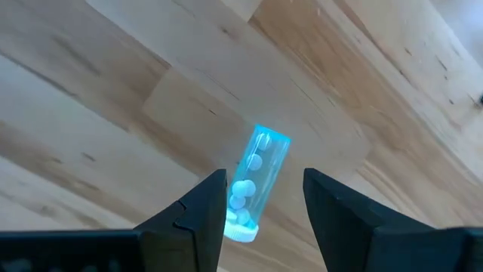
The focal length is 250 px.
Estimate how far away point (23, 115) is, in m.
0.12
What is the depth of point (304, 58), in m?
0.15
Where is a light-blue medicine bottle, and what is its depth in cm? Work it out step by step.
Position in the image: (256, 181)
Edges: (231, 240), (273, 130)
Size in pixels = sqrt((273 - 231)^2 + (240 - 130)^2) = 118 px
Real size: about 6.6 cm
Distance from the camera = focal length * real size / size in pixels = 250 * 6.6 / 118 = 14.0 cm
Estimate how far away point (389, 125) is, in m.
0.17
